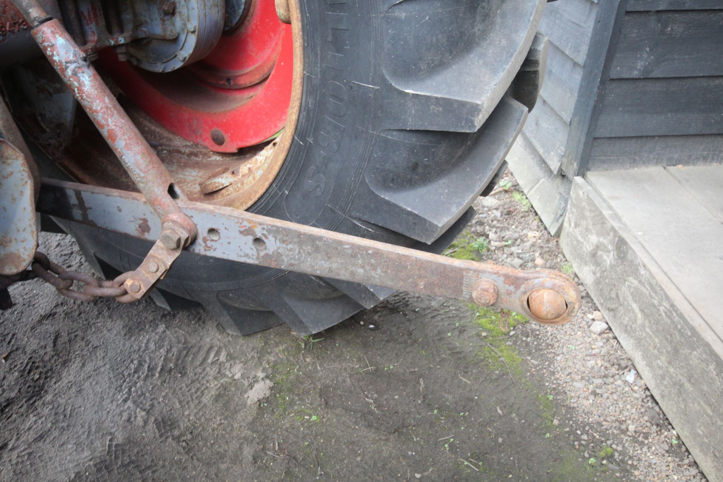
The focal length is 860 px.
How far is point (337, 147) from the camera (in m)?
1.339
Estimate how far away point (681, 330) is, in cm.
151.6
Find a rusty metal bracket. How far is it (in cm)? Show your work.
Pixel: (319, 253)
Endpoints: (42, 196), (575, 301)
Apparent span = √((575 − 42)² + (301 − 196)²) = 543 px
Real span ≈ 78.1 cm
Depth = focal length × real span / apparent span = 860 × 78.1 / 543 = 123.7 cm
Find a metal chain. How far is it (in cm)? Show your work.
Pixel: (84, 278)
Endpoints: (30, 268), (136, 298)
Apparent span = √((136 − 30)² + (298 − 268)²) = 110 px
Real span ≈ 17.0 cm
Depth = focal length × real span / apparent span = 860 × 17.0 / 110 = 132.9 cm
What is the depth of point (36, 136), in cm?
151.6
